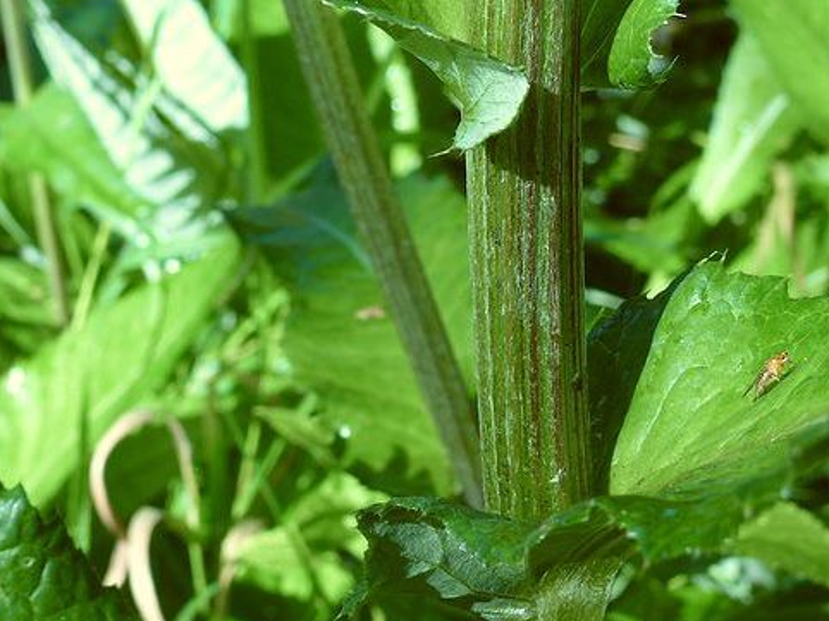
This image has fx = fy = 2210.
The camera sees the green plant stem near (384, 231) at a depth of 25.3 centimetres.
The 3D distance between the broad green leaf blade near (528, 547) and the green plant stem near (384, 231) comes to 7.4 centimetres.
